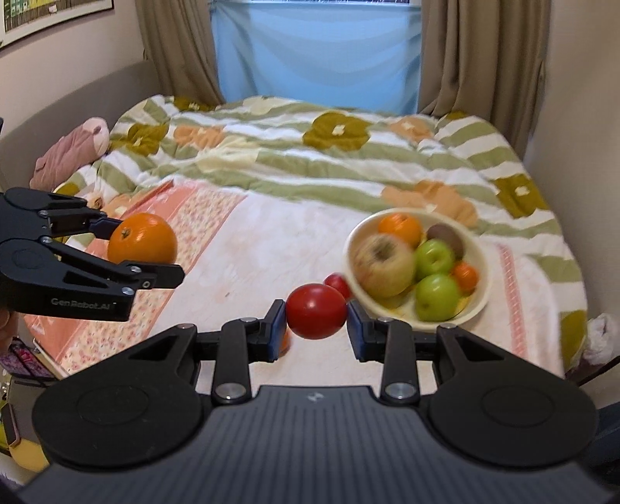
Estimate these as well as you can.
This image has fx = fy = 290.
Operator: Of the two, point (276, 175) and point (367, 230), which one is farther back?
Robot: point (276, 175)
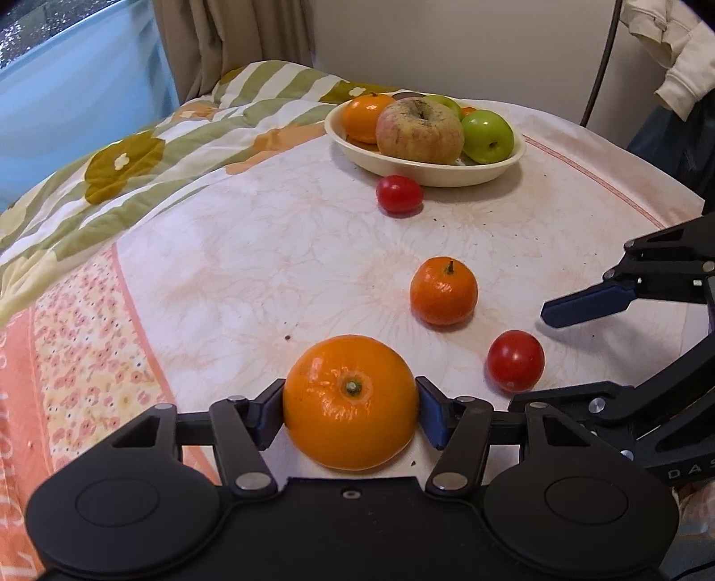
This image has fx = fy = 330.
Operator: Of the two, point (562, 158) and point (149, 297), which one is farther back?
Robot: point (562, 158)
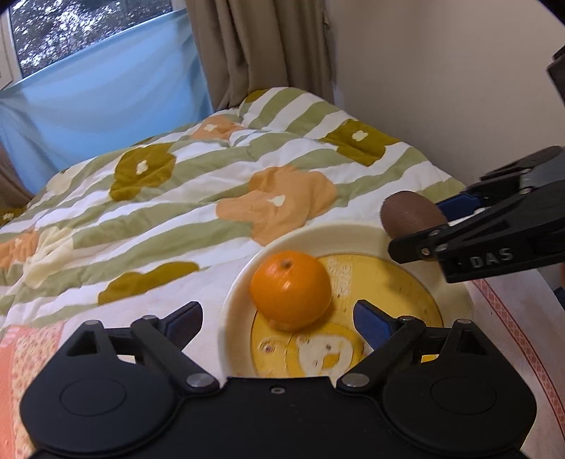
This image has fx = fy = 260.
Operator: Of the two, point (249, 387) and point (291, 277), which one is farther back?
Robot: point (291, 277)
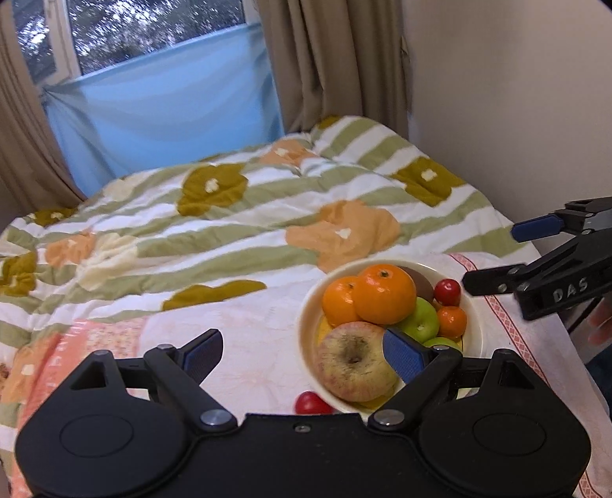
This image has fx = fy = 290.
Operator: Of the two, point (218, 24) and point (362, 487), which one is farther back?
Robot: point (218, 24)
